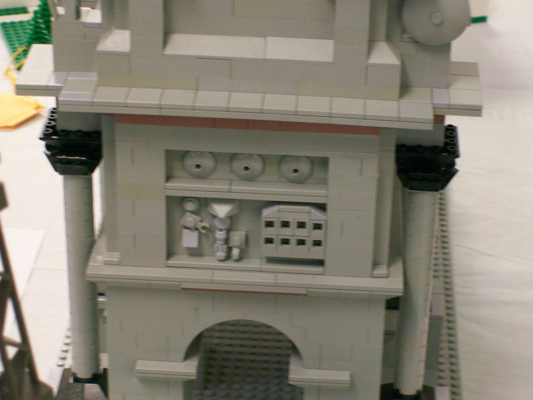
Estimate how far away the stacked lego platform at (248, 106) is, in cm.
81.2
